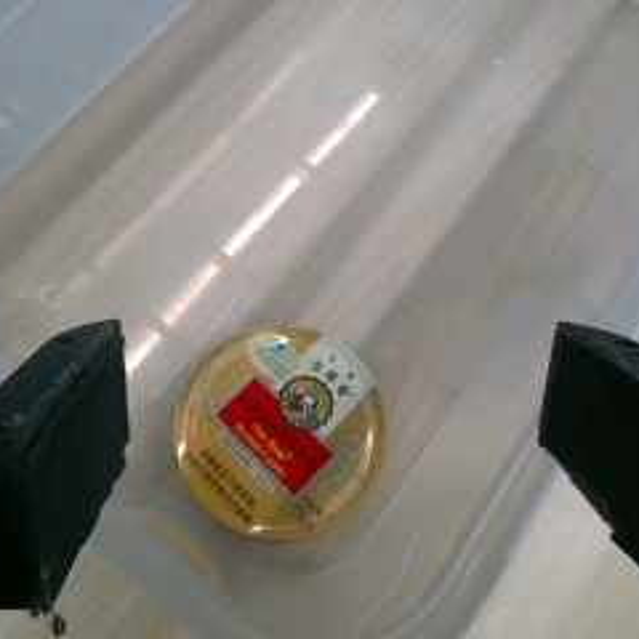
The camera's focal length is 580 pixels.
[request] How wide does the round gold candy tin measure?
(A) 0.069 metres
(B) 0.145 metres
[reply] A
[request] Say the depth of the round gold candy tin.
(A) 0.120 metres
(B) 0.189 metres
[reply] B
